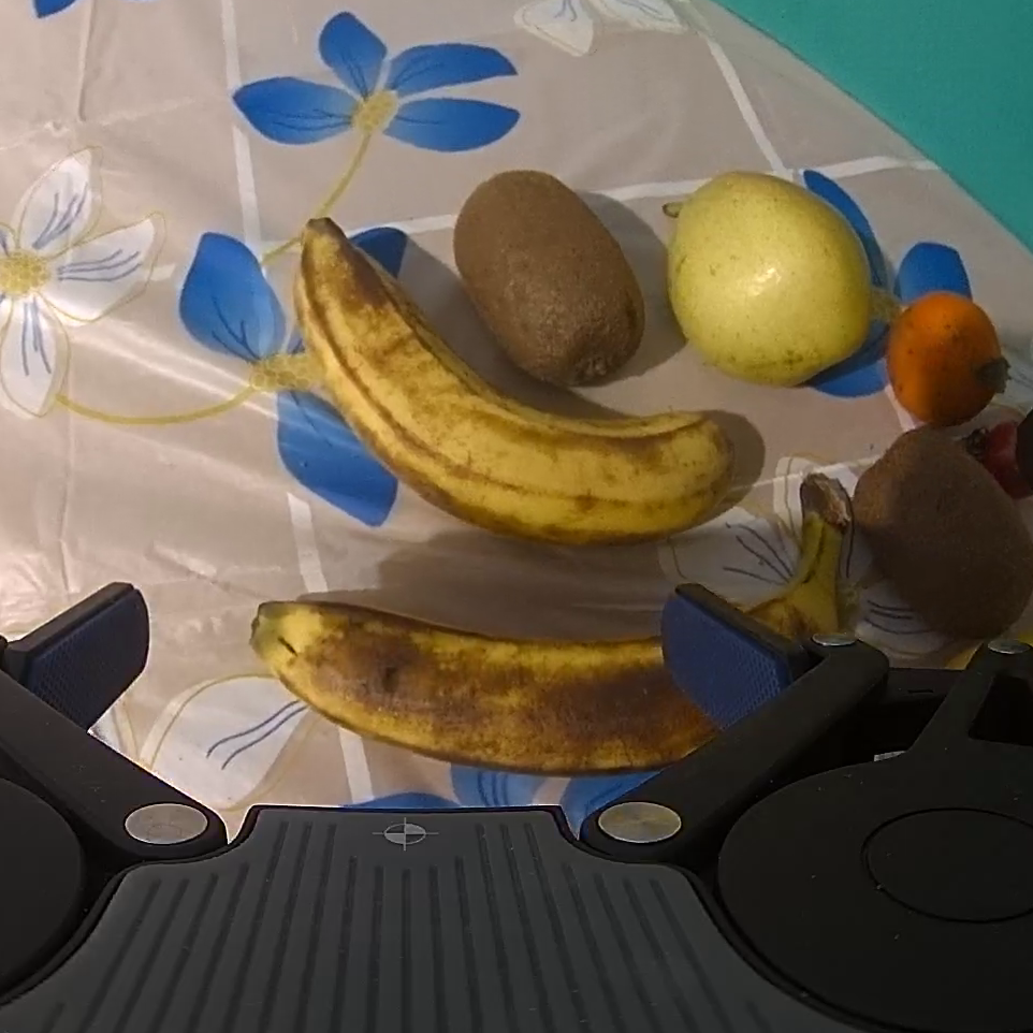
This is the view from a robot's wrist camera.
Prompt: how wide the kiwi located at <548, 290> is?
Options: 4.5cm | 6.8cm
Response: 4.5cm

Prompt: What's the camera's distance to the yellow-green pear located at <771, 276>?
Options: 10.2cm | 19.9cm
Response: 19.9cm

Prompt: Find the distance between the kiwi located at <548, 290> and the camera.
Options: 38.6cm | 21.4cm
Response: 21.4cm

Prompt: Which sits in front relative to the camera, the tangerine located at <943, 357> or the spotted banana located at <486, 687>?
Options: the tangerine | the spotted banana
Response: the spotted banana

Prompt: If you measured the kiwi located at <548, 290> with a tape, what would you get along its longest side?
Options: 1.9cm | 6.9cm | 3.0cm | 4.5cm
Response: 6.9cm

